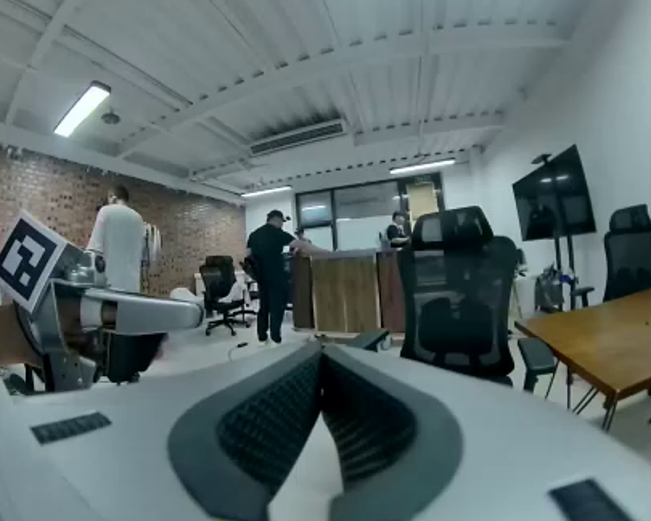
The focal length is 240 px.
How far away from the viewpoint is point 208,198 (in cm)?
459.7

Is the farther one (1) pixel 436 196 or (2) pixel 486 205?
(1) pixel 436 196

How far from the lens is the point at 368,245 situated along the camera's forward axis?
480.9 centimetres

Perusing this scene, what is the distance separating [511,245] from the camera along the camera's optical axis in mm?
825

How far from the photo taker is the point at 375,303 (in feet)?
7.923

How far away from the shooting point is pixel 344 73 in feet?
6.469

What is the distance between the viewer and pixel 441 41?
4.567 feet

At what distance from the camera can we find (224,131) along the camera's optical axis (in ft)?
9.082

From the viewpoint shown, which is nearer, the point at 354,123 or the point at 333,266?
the point at 333,266

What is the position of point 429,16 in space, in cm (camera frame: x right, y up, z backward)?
(84.2, 185.5, -124.8)

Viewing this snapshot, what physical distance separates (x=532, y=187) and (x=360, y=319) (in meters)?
2.218

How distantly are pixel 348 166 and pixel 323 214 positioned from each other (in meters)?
1.097

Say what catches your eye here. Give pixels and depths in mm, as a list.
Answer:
- chair (457, 299): 933 mm

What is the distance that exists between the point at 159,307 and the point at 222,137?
3479 mm

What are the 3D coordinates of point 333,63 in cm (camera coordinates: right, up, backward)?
(7.9, 167.7, -167.6)

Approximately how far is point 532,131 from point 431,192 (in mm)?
2485

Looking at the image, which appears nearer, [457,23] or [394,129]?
[457,23]

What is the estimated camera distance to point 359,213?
4.773 m
